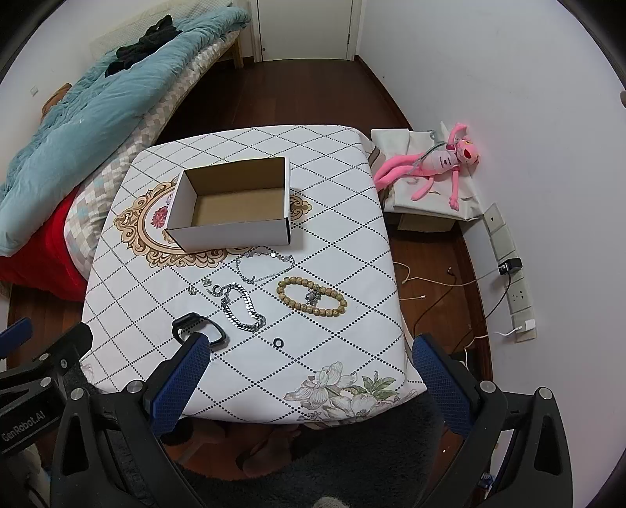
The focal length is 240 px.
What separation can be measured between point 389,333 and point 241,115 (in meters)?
1.440

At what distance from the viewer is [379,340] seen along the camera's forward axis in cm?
31.0

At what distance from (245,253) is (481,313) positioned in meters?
0.803

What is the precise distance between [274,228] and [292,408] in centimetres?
24.0

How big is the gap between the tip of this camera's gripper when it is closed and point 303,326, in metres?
0.194

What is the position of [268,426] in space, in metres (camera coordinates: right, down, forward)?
(-0.130, 0.486, 0.604)

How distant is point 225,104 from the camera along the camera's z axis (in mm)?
1265

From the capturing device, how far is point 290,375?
29.1cm

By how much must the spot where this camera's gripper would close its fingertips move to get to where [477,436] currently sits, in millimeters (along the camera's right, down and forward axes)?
(44, 10, -88)

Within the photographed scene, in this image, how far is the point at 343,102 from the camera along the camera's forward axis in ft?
4.211

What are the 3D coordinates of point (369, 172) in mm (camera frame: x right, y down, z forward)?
(114, -182, 435)

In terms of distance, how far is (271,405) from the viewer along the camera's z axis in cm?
27.4

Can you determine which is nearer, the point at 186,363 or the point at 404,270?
the point at 186,363

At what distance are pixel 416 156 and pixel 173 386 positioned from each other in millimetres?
934

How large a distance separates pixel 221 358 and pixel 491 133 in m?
0.921

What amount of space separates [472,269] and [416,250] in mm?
236

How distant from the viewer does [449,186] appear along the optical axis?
2.425 feet

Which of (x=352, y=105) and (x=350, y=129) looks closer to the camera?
(x=350, y=129)

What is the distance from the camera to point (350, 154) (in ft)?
1.469

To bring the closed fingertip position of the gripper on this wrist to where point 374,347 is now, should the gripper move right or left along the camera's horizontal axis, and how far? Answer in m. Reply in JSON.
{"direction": "right", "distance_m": 0.084}

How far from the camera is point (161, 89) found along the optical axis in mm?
522

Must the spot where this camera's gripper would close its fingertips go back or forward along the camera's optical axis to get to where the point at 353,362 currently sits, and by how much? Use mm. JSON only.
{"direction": "forward", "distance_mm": 170}

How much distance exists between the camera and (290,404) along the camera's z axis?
0.902 ft

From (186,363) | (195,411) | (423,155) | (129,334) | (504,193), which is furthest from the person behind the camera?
(423,155)

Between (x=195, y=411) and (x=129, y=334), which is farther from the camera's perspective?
(x=129, y=334)

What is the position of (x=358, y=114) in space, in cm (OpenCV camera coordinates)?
(28.7, -91.4, 123.2)

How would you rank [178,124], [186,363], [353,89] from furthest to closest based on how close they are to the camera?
[353,89], [178,124], [186,363]
